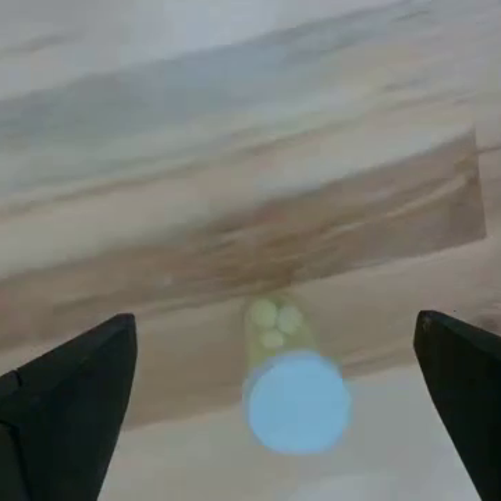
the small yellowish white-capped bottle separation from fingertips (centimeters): 1.7
